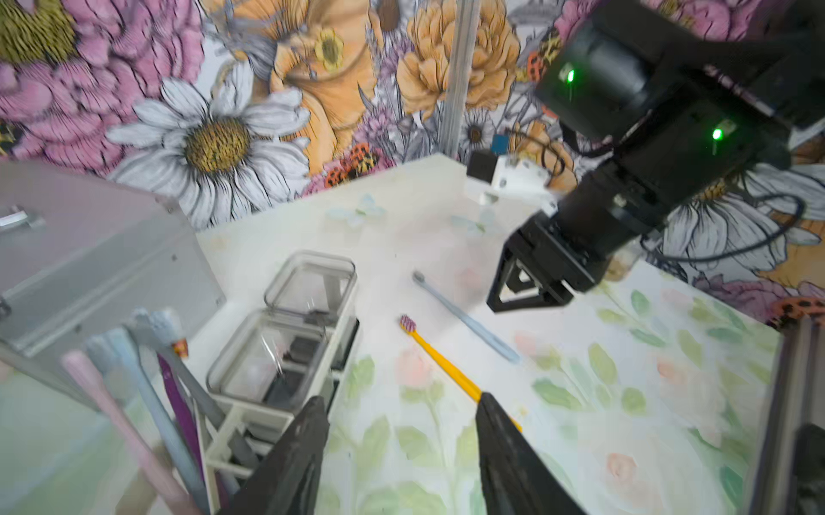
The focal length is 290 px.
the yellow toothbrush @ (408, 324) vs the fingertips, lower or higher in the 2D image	higher
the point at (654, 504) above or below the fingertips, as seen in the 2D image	below
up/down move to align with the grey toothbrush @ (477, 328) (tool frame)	7.1 inches down
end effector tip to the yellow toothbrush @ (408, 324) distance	11.3 inches
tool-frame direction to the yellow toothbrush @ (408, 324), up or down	down
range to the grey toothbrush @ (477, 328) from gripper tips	12.6 inches
